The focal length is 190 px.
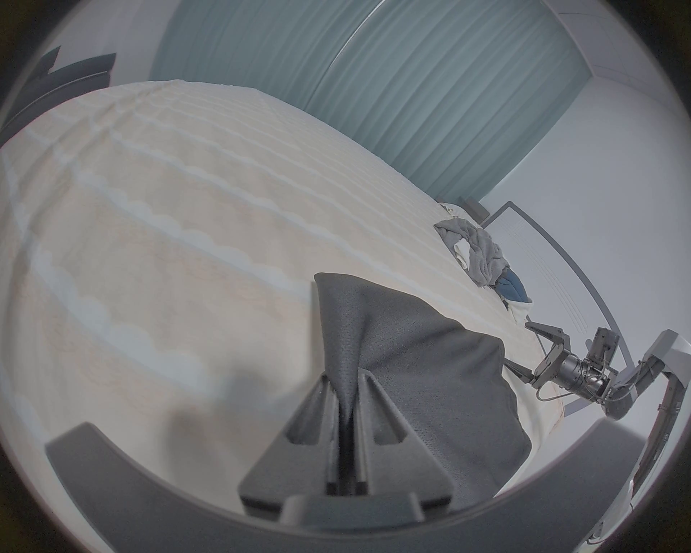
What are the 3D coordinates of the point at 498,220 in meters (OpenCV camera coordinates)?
(1.252, -0.455, 1.208)

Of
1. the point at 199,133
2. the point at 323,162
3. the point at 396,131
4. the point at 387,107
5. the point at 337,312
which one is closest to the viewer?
the point at 337,312

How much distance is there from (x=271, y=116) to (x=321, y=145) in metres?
0.178

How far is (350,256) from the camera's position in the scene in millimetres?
194

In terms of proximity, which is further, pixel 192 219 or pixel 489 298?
pixel 489 298

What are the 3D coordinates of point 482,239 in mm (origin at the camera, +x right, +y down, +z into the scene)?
(419, -112, 478)

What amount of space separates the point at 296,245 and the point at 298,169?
0.175 meters

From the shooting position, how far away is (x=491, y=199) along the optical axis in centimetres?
136.0

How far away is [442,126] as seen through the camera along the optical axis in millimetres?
1070

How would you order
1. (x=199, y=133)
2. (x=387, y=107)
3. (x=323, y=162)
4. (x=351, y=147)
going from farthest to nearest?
(x=387, y=107)
(x=351, y=147)
(x=323, y=162)
(x=199, y=133)

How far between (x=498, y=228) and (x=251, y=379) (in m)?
1.735

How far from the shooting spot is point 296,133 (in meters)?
0.405

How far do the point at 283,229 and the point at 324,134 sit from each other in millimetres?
665

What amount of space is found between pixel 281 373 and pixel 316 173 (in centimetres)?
29.7

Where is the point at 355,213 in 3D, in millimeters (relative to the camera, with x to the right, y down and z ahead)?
(17, -93, 266)

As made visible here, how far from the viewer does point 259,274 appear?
12.1 centimetres

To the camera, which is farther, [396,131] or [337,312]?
[396,131]

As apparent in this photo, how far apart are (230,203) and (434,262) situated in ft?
1.119

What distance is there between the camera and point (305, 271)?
0.481 ft

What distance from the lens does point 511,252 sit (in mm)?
1028

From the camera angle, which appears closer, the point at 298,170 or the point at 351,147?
the point at 298,170

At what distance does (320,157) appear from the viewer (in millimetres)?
358

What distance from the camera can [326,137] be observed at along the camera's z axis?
1.854 feet
